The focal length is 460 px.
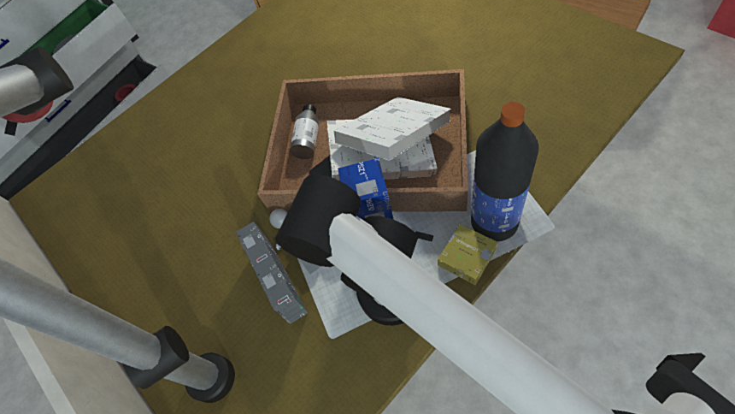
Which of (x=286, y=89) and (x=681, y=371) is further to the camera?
(x=286, y=89)

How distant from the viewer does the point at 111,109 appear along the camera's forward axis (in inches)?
88.12

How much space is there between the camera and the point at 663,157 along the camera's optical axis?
1.84 metres

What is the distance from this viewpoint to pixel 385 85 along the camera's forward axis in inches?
40.19

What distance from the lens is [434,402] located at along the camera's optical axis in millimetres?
1533

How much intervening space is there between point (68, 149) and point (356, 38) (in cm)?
167.7

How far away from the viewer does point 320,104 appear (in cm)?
108.8

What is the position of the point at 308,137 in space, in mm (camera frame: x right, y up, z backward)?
(-127, 148, -982)

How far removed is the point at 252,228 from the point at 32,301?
16.40 inches

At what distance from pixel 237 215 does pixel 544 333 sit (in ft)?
3.77

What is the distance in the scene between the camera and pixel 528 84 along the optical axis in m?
1.02

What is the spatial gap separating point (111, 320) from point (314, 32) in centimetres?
91.8

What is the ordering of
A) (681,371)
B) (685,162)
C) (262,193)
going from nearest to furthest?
(681,371) < (262,193) < (685,162)

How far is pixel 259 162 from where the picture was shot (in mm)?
1036

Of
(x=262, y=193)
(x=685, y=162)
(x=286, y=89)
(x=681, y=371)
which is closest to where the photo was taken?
(x=681, y=371)

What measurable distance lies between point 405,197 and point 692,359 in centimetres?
49.0

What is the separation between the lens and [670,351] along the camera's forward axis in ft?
4.91

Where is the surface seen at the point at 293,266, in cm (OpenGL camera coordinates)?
(-14.3, -11.5, -89.5)

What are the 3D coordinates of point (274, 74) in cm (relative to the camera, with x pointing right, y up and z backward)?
(-23.5, 33.3, -116.7)

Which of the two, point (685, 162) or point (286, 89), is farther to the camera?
point (685, 162)

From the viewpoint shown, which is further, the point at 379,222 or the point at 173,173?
the point at 173,173

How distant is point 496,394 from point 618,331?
1.25 m

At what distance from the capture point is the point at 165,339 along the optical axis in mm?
632
